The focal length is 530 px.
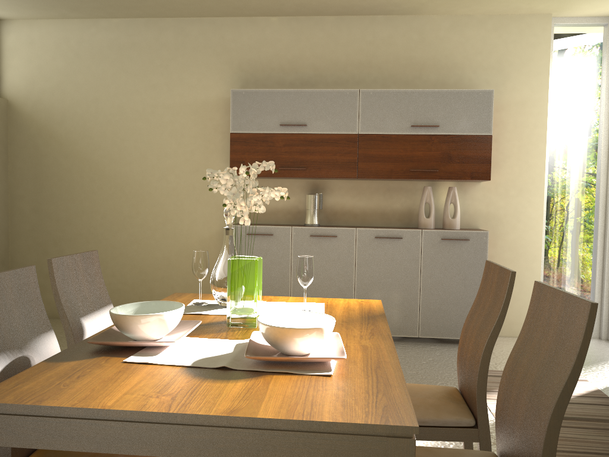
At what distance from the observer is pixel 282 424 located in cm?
112

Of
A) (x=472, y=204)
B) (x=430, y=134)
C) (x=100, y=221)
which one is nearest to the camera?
(x=430, y=134)

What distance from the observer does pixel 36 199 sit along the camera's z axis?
5.33 meters

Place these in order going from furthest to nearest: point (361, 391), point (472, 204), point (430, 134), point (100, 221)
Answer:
point (100, 221) → point (472, 204) → point (430, 134) → point (361, 391)

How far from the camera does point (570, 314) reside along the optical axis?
4.54 ft

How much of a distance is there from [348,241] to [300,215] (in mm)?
622

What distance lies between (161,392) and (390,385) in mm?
562

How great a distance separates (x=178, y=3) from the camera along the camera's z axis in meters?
4.73

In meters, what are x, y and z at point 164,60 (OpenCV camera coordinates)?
(-1.37, -1.63, 5.14)

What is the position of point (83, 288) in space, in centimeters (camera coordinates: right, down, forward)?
(-90, 25, 216)

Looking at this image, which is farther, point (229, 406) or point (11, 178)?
point (11, 178)

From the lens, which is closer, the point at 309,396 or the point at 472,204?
the point at 309,396

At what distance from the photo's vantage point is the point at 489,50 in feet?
16.0

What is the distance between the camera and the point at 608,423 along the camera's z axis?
3034mm

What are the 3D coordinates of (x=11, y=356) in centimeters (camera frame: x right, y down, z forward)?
(-86, 37, 154)

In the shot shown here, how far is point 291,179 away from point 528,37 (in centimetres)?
253

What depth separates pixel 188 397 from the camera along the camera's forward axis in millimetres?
1224

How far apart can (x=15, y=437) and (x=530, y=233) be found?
466cm

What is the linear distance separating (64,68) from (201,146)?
1.59m

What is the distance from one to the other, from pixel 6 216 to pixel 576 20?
19.1ft

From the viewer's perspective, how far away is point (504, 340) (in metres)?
4.86

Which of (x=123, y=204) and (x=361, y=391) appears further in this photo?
(x=123, y=204)

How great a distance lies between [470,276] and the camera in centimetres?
465
